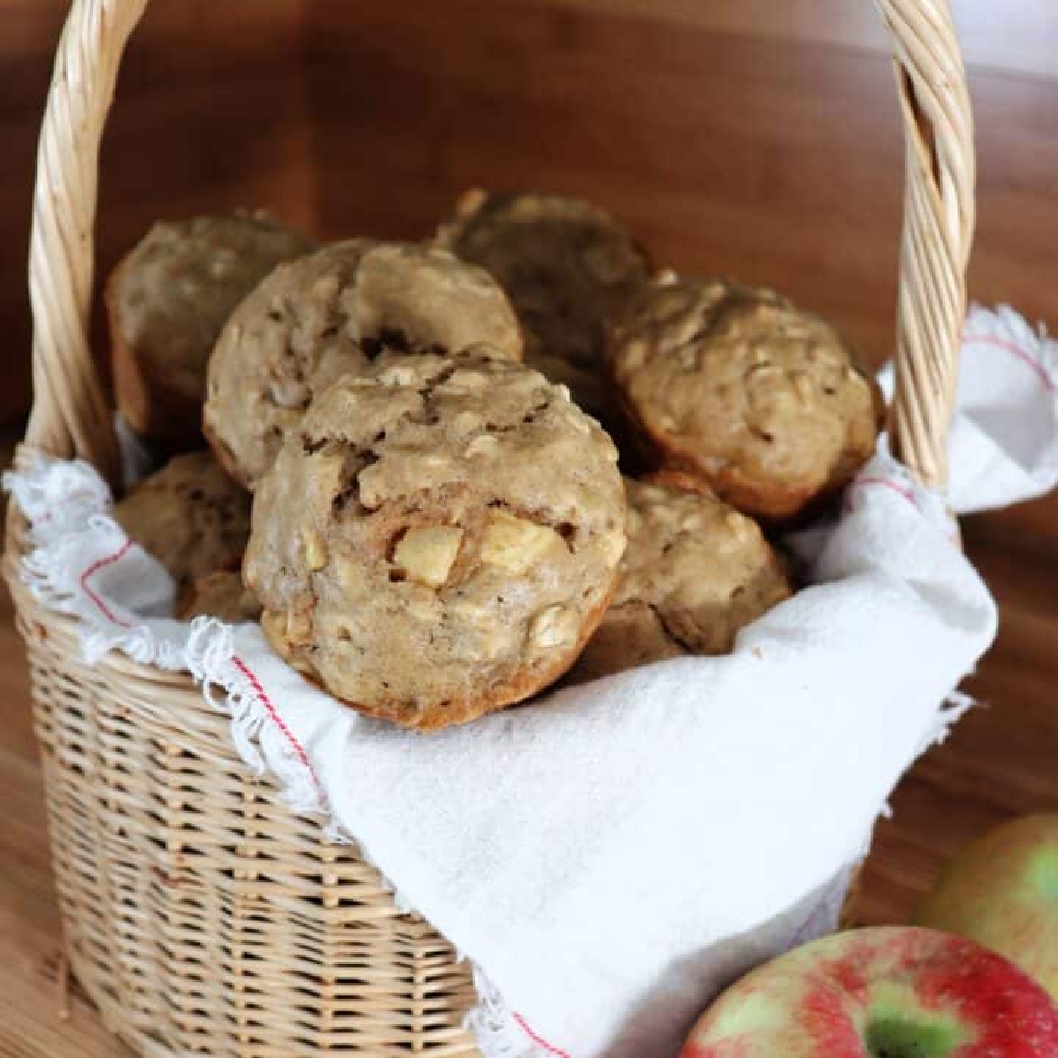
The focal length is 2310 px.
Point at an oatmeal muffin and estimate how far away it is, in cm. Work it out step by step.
Position in the image: (438, 538)
Opposite edges: (297, 667), (579, 409)
Size in pixels = √((579 - 297)² + (667 - 409)²) = 382 px
True size ≈ 7.2 cm
Distance = focal length × true size / size in pixels = 2310 × 7.2 / 382 = 43.5 cm
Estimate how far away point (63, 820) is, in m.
0.51
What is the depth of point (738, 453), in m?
0.50
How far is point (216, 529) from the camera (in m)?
0.52
